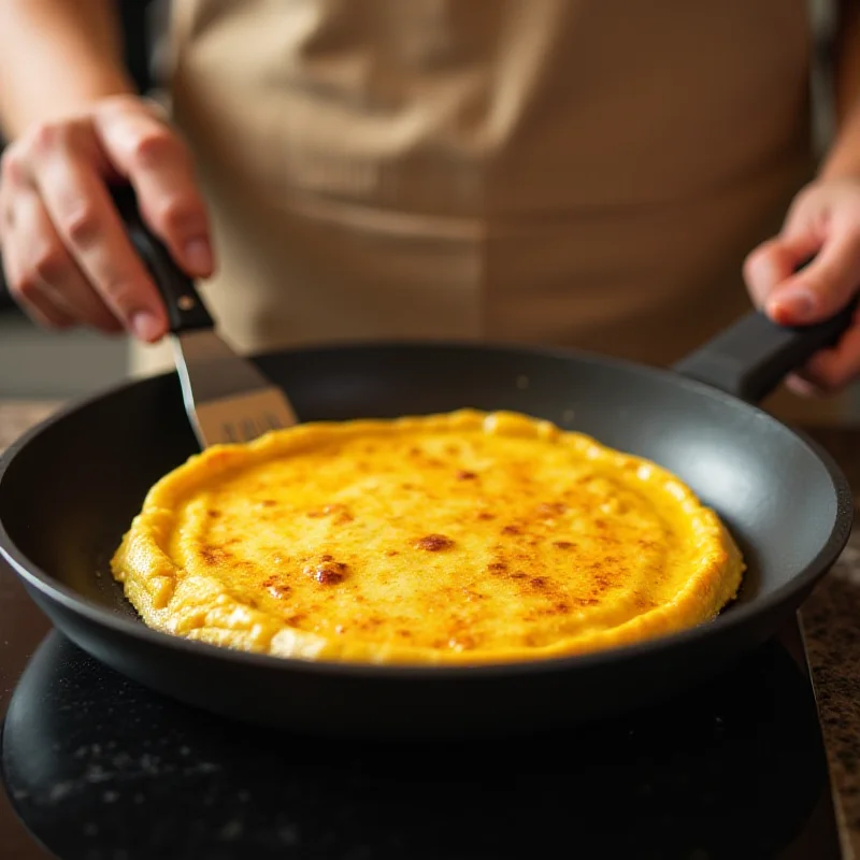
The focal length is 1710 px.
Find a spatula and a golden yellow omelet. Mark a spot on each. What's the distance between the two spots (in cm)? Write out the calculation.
Spatula: at (205, 354), depth: about 68.0 cm
Golden yellow omelet: at (426, 543), depth: about 59.1 cm
Gap in the image plane: about 11.2 cm
Depth gap = 68.0 - 59.1 = 8.9 cm
Total distance = sqrt(gap in the image plane^2 + depth gap^2) = sqrt(11.2^2 + 8.9^2) = 14.3 cm
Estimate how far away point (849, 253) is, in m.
0.69
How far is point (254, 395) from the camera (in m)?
0.69
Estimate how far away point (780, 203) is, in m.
0.85
